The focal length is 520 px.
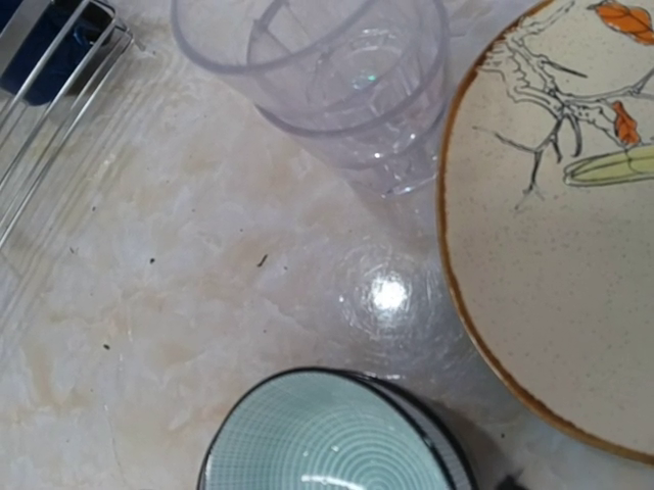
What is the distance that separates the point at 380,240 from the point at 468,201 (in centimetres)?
7.6

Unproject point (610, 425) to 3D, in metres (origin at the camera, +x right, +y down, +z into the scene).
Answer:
(0.091, 0.057, 0.147)

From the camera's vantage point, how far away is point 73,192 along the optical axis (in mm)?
352

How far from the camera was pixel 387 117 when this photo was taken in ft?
0.59

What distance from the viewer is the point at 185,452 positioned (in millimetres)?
269

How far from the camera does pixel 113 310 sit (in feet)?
1.02

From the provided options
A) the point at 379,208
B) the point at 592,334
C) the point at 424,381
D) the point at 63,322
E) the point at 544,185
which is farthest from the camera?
the point at 63,322

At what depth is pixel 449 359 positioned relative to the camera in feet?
0.77

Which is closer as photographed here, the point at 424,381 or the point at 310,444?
the point at 310,444

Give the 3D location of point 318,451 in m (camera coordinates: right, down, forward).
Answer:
(-0.002, 0.085, 0.207)

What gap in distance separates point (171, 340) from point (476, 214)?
187 mm

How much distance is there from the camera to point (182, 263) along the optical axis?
301mm

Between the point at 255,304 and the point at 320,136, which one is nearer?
the point at 320,136

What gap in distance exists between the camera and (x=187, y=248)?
30.3 cm

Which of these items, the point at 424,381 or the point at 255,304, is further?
the point at 255,304

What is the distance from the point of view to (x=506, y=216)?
19.1 centimetres

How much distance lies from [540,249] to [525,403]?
2.29 inches

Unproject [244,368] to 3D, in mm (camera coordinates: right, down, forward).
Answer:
(-41, 65, 270)

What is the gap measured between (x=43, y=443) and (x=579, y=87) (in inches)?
14.40

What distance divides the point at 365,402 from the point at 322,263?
101 millimetres

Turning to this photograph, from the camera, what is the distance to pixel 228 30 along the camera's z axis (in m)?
0.18

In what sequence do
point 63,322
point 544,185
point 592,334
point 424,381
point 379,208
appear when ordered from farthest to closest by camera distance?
point 63,322, point 379,208, point 424,381, point 544,185, point 592,334

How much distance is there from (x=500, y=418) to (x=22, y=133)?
0.41 metres
